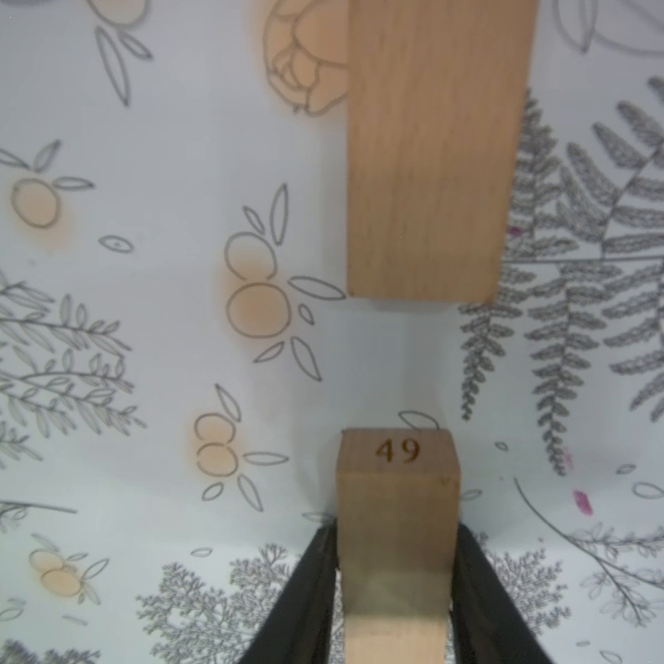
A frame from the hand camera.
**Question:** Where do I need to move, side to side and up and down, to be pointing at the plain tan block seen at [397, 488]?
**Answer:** Right 0.2 cm and up 3.0 cm

